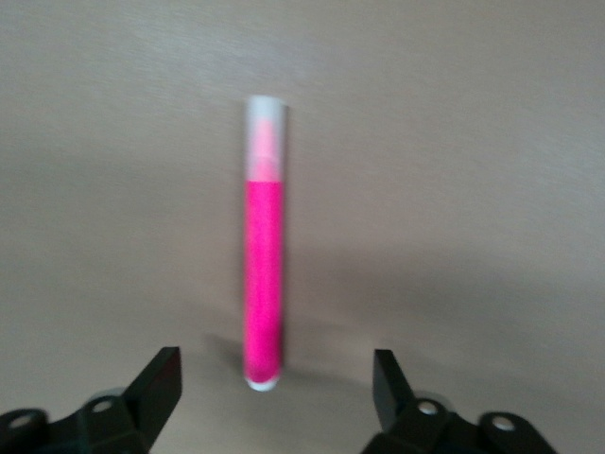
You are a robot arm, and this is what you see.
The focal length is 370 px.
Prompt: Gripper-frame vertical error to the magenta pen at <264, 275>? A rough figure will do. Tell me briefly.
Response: A correction of 4cm up.

